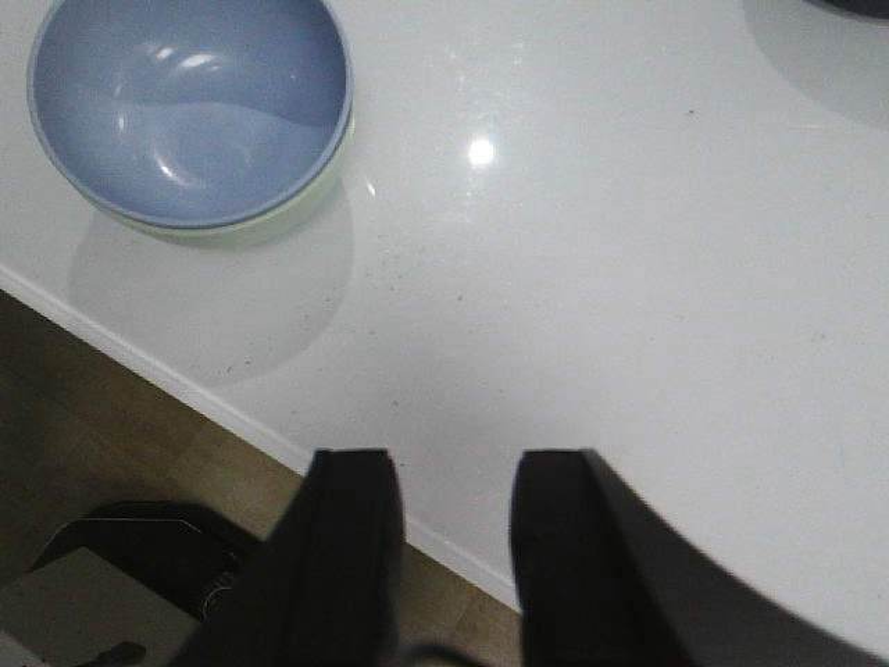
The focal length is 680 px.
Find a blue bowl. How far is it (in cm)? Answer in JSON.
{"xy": [189, 114], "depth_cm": 35.1}
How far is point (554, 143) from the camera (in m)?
0.372
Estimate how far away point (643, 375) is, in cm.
32.9
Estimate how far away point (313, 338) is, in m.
0.332
